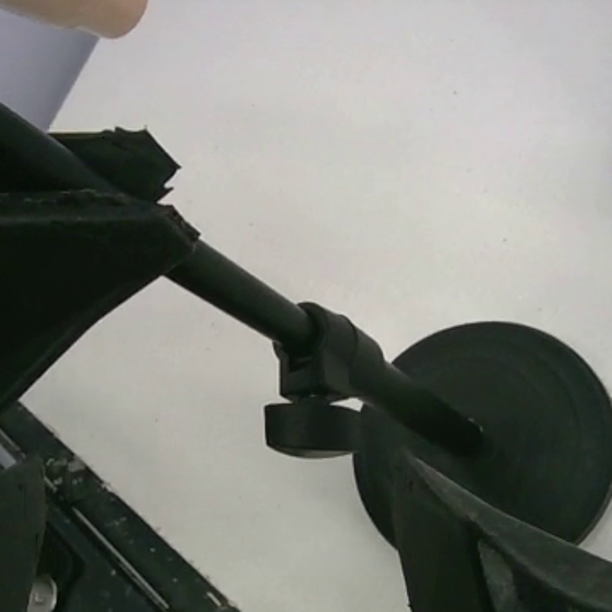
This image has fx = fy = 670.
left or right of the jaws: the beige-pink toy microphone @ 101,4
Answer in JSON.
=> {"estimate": "left"}
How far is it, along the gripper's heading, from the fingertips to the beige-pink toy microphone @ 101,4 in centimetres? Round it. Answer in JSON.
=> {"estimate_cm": 11}
